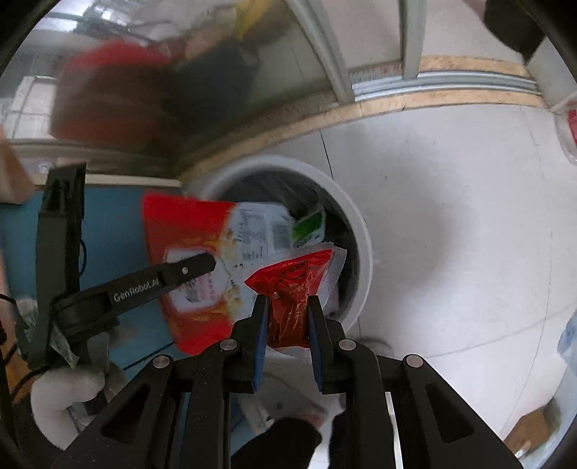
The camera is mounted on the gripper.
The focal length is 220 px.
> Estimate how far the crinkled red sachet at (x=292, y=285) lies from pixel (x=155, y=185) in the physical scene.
Roughly 47.6 cm.
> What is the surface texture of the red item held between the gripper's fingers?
Crinkled and shiny
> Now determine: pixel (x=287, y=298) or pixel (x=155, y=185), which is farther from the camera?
Pixel (x=155, y=185), I'd say.
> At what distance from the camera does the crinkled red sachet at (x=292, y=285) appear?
About 12.5 cm.
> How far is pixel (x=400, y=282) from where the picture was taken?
About 41.4 cm from the camera.
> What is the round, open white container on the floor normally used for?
Holding rubbish
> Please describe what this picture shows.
A black robotic gripper holds a small, crinkled red wrapper above a round white bin containing discarded packaging, on a pale tiled floor beside a glass panel.
